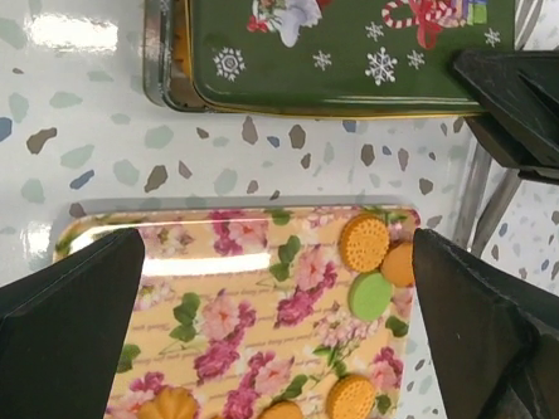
(1) Determine if the tray @ [276, 332] sits right or left of the orange flower-shaped cookie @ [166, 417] in the picture.
Solution: right
(2) The tray @ [276, 332] remains still. In the picture, must the orange flower-shaped cookie travel down or up to get to it?
Solution: up
